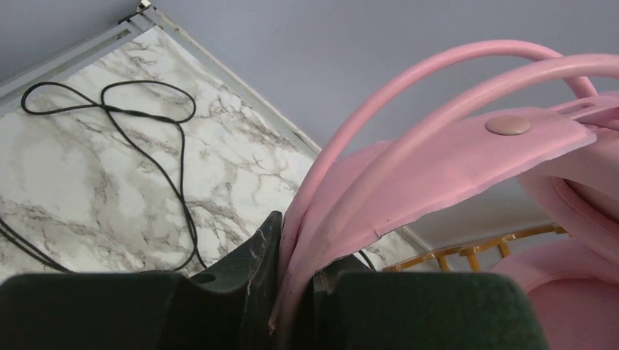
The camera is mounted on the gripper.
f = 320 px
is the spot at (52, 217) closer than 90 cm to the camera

yes

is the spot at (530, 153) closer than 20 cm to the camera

yes

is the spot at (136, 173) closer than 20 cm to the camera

no

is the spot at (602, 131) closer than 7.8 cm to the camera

no

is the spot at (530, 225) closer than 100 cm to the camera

yes

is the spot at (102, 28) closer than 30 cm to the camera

no

